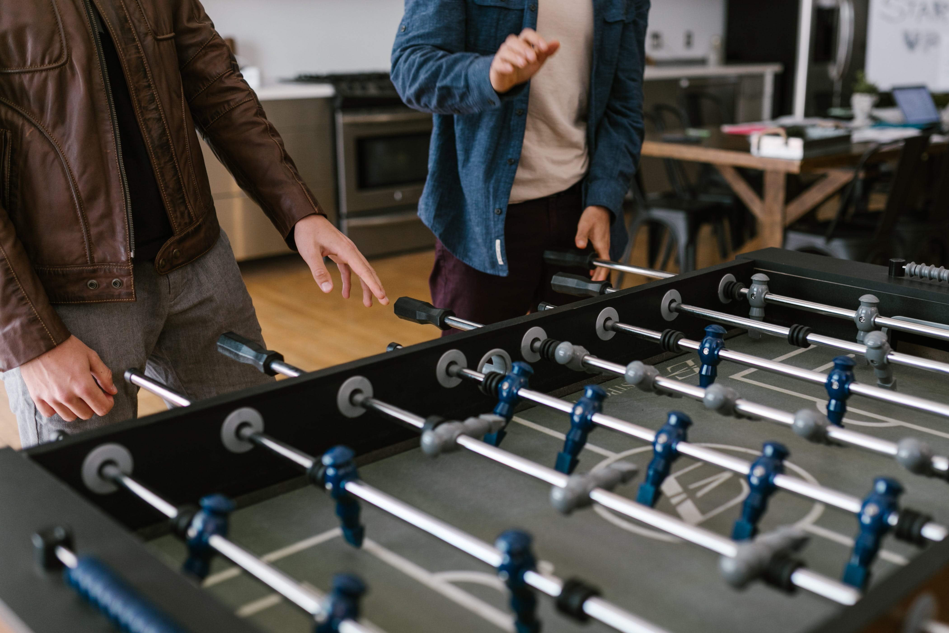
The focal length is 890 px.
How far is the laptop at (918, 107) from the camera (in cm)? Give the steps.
Edge pixels: (892, 88), (939, 122)
Real size ≈ 25.8 cm
Apparent size = √((939 - 892)² + (122 - 88)²) = 58 px
Depth = focal length · real size / apparent size = 890 · 25.8 / 58 = 395.9 cm
